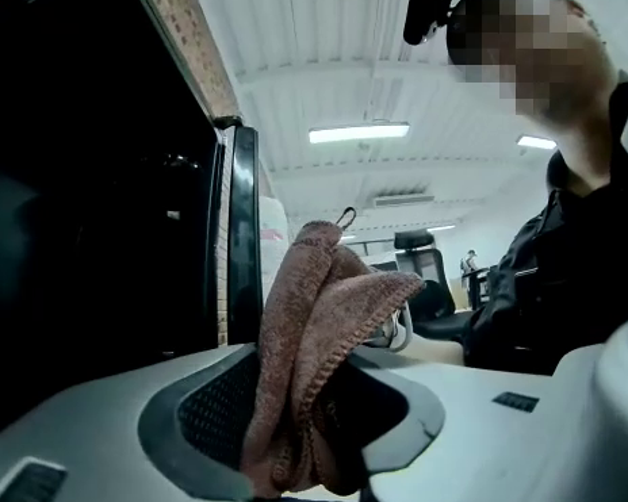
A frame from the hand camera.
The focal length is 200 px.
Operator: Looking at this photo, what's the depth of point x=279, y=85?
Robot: Roughly 1.670 meters from the viewpoint.
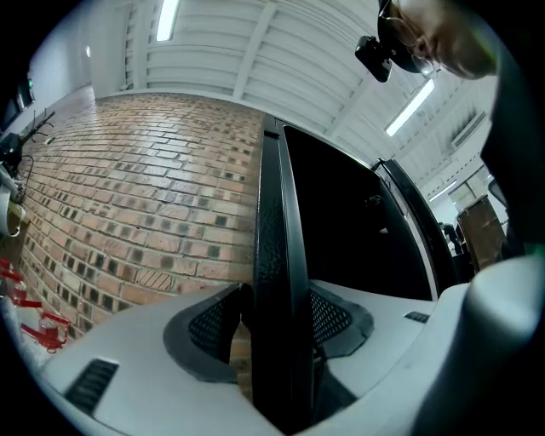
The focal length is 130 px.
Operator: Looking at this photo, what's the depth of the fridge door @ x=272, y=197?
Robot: Roughly 0.112 meters from the viewpoint.
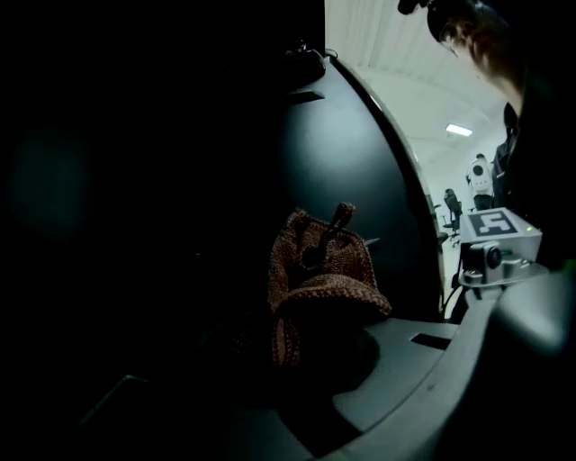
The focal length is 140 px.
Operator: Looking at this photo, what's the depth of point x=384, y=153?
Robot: Roughly 0.137 meters from the viewpoint.
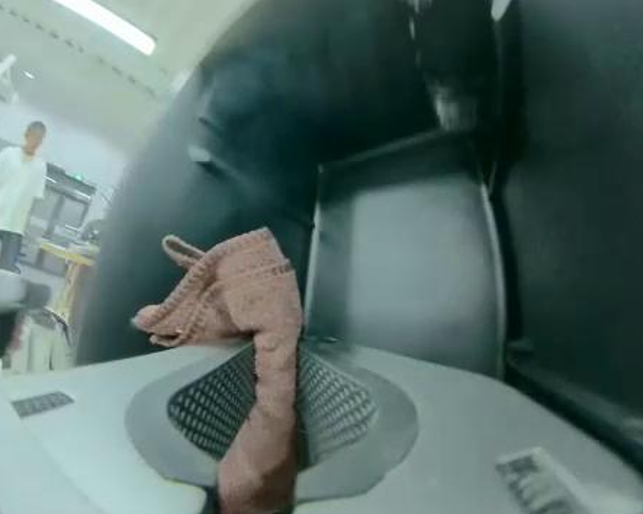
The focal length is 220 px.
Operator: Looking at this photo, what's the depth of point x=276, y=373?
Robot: Roughly 0.098 meters from the viewpoint.
